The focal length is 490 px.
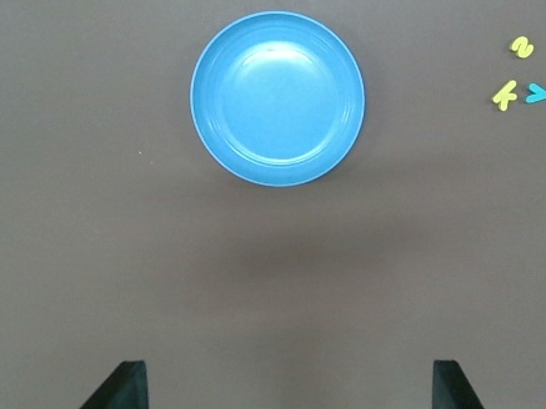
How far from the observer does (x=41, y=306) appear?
2.223 feet

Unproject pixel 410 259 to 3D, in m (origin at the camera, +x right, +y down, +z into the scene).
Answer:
(0.179, 0.072, 0.620)

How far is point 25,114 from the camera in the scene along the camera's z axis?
60.3cm

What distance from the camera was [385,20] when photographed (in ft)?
1.764

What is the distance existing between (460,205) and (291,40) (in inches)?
11.42

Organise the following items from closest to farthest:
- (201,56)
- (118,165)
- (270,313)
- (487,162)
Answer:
(201,56) → (487,162) → (118,165) → (270,313)

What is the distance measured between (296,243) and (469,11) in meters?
0.347

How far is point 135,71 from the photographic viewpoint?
0.578m

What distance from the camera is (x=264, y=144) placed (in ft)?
1.910

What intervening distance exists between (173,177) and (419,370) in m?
0.426

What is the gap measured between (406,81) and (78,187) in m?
0.423

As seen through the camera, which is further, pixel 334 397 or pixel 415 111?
pixel 334 397

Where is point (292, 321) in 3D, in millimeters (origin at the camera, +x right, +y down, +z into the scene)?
(28, 157, 657)

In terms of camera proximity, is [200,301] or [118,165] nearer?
[118,165]

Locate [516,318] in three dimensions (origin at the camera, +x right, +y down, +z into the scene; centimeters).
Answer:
(33.2, 15.6, 63.3)

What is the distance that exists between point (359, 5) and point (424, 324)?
42.0 cm

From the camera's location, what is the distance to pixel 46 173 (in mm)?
623

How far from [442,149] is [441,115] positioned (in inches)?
1.63

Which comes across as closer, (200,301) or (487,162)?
(487,162)

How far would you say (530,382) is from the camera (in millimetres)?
659

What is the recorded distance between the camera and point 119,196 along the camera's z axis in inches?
24.58

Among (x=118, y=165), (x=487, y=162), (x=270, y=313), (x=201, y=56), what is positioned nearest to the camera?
(x=201, y=56)

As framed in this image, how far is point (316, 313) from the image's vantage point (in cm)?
65.2
